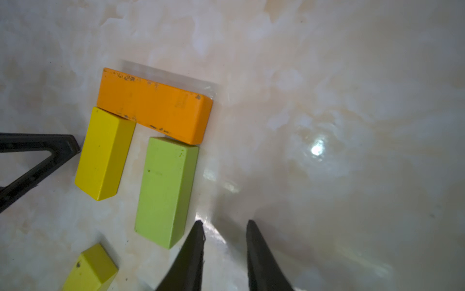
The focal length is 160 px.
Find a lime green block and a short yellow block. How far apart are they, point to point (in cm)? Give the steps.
Lime green block: at (172, 157), depth ≈ 9.8 cm
Short yellow block: at (110, 130), depth ≈ 11.5 cm
Difference across the image ≈ 5.2 cm
Depth difference = 11.5 - 9.8 = 1.7 cm
Straight-line distance = √(difference across the image² + depth difference²) = √(5.2² + 1.7²) = 5.5 cm
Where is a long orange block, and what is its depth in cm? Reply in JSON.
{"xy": [173, 110], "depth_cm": 9.9}
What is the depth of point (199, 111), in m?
0.094
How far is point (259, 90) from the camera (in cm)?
9.7
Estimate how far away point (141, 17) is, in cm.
12.7
